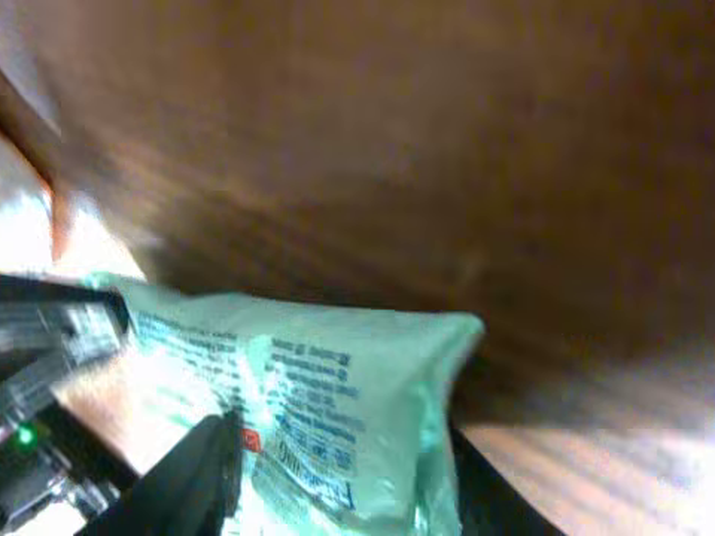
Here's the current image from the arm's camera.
Which of the two, the surface at (466, 393) or the surface at (531, 210), is further from the camera?
Answer:
the surface at (466, 393)
What is the depth value of the packet near (323, 395), in centimeters? Roughly is fine. Spell it out.
Answer:
eight centimetres
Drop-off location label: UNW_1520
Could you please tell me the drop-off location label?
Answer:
UNW_1520
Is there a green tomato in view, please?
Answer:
No, there isn't.
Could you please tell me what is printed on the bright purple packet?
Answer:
The packet is pale green rather than purple, and it has small dark printed text on it.
Tell me how far into the scene the surface at (501, 362) sits, measured from the camera. Use centimeters. Roughly is fine. Spell it out.
Answer:
eight centimetres
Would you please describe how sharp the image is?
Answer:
Blurry and low in detail
